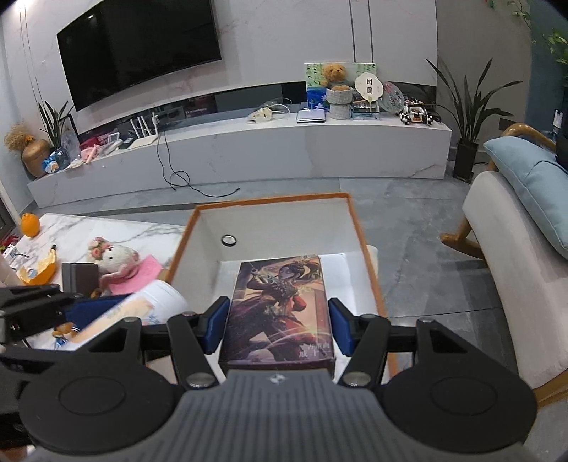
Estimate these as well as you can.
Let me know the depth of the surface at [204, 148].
About 1.30 m
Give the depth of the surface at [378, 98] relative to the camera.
About 1.16 m
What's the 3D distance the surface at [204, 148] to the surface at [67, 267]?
About 1.12 m
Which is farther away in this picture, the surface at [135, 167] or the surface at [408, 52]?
The surface at [135, 167]
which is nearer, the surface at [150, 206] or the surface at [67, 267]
The surface at [67, 267]
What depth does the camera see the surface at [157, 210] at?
About 1.33 m
